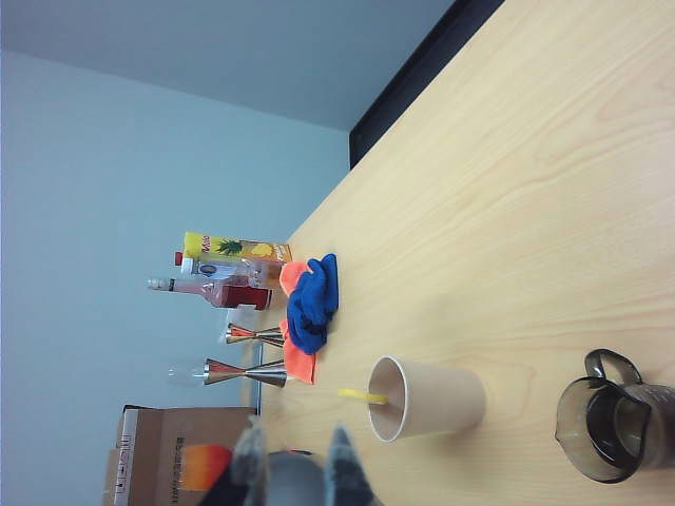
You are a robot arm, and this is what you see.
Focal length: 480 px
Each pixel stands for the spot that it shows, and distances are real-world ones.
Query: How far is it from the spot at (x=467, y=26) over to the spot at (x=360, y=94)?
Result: About 0.722 m.
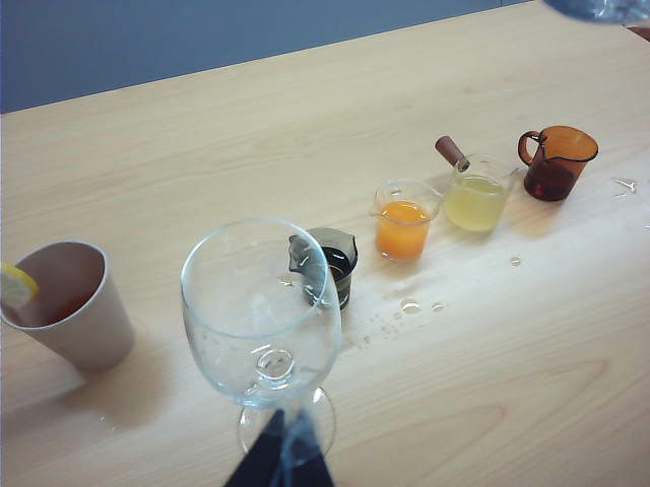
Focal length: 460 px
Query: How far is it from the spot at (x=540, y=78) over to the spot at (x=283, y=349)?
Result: About 0.627 m.
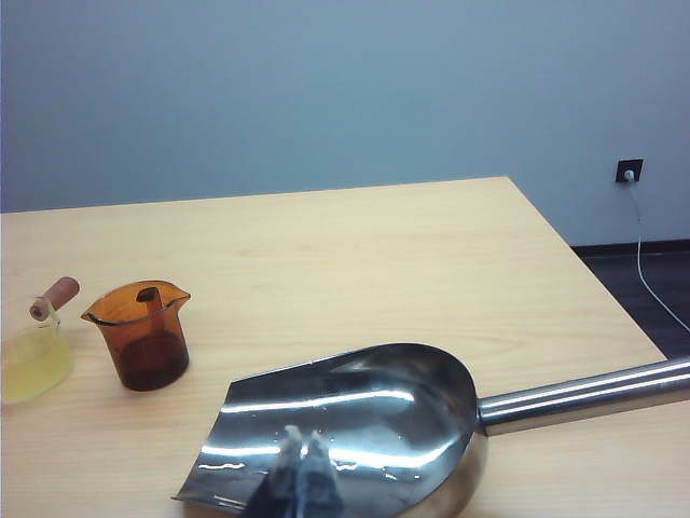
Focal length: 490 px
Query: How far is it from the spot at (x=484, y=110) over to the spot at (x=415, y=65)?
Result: About 0.289 m.
